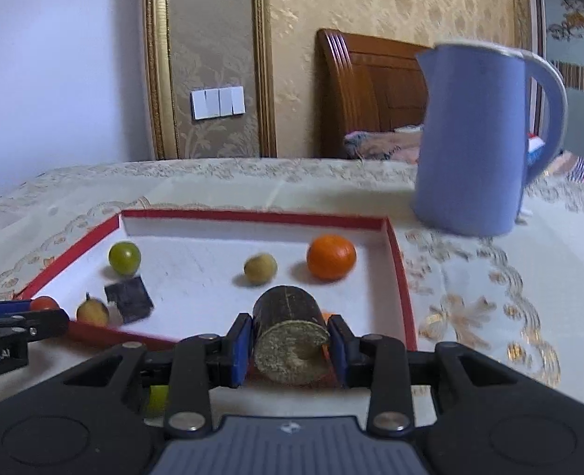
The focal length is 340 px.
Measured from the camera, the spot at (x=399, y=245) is 14.8 inches away.
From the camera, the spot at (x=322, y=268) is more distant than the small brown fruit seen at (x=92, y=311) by 2.4 inches.
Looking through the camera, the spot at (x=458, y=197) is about 15.1 inches away.
